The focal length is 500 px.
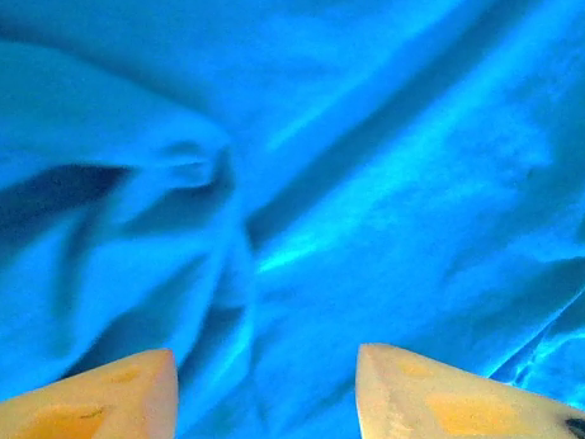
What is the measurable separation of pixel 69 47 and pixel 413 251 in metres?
0.171

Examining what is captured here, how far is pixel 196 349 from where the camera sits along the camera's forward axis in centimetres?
19.9

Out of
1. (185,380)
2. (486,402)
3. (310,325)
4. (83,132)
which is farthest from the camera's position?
(310,325)

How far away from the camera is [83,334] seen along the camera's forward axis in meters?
0.181

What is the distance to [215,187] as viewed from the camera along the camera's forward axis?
19.2cm

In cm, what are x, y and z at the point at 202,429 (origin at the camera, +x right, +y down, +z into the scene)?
(-3.7, 8.6, 20.5)

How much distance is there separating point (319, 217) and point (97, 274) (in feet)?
0.308

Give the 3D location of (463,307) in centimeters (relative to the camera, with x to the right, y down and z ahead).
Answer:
(8.5, 4.3, 25.4)

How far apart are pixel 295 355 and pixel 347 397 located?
0.033m

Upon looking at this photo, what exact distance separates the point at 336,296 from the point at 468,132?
0.103m

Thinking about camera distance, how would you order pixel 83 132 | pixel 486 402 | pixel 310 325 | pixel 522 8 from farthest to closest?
pixel 522 8
pixel 310 325
pixel 83 132
pixel 486 402

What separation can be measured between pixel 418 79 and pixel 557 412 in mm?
187

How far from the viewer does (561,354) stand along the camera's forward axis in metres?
0.283

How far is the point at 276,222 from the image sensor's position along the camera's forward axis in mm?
208

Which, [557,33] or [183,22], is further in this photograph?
[557,33]

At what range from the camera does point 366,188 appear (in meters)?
0.224

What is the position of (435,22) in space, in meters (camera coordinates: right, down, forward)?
(0.066, -0.092, 0.228)

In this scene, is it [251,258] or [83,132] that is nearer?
[83,132]

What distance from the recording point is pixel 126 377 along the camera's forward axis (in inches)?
3.13

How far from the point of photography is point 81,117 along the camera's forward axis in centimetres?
17.3

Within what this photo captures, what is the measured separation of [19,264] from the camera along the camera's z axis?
170 mm

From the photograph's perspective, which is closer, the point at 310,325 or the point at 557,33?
the point at 310,325

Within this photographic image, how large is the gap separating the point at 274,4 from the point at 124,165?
90 millimetres
